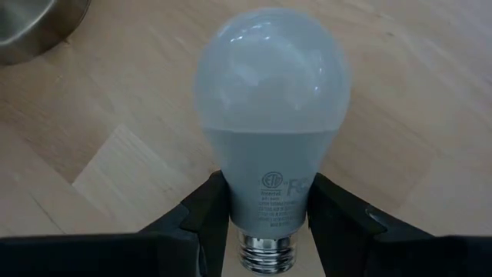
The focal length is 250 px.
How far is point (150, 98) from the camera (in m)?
0.13
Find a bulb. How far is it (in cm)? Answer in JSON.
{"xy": [272, 81], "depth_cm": 6.8}
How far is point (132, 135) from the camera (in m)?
0.13
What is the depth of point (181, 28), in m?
0.13
